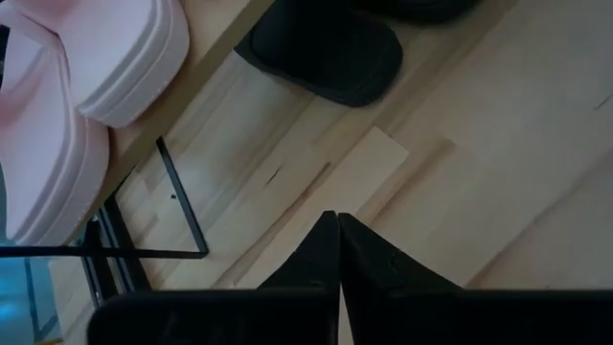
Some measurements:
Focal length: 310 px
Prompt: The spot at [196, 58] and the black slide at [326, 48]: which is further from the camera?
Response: The black slide at [326, 48], it's more distant.

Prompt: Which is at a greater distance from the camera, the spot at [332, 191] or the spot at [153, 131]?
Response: The more distant is the spot at [332, 191].

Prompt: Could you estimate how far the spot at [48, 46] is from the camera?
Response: Around 214mm.

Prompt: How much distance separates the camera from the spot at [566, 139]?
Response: Roughly 202mm from the viewpoint.

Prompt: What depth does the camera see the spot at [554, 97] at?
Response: I'd say 211mm.

